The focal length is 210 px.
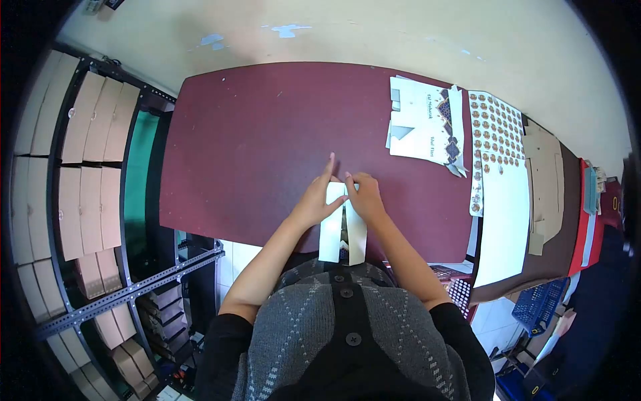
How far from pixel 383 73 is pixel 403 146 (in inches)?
10.48

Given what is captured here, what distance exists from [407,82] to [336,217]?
512mm

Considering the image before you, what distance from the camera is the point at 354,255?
44.4cm

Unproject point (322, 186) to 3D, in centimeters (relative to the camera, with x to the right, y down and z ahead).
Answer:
(-0.3, -3.7, 43.2)

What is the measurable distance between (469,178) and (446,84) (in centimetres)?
34.9

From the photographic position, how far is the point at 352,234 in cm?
45.2

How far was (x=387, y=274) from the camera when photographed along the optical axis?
19.12 inches

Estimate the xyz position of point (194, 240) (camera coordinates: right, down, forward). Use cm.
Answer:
(-97.9, 27.7, 130.3)

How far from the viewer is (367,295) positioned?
278mm

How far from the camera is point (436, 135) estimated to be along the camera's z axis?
554 millimetres

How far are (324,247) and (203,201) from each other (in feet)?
1.520

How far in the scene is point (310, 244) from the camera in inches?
23.73

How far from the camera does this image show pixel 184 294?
55.80 inches

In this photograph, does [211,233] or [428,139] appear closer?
[428,139]

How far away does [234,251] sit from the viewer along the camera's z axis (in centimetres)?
141.3

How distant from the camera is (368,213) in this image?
424mm

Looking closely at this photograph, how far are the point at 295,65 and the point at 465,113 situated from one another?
0.624m

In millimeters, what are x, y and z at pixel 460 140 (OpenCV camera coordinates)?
(457, -210, 549)

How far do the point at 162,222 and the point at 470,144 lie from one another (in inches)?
47.30
